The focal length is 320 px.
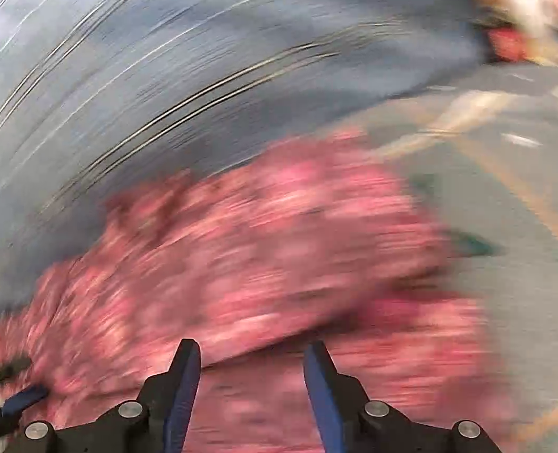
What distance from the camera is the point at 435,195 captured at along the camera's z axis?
0.19 meters

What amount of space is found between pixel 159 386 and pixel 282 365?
9.3cm

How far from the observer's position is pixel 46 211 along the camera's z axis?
345 millimetres

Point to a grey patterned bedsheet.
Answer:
(556, 246)

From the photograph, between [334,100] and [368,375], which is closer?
[368,375]

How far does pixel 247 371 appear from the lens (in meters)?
0.17

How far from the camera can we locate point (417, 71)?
290 millimetres

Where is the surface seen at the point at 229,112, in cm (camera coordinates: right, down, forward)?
(-4.8, -11.7, 31.1)

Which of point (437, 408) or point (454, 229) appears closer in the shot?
point (437, 408)

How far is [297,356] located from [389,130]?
0.637ft

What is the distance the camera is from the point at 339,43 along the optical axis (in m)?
0.28

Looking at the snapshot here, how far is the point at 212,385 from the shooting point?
0.17 meters

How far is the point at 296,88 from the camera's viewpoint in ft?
0.99

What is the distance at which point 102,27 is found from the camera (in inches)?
9.90

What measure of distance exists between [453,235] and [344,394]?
0.426 feet

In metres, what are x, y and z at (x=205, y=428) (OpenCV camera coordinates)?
(-0.041, 0.117, 0.158)

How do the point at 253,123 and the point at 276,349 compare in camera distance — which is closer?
the point at 276,349

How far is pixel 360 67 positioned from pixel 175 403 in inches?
12.59
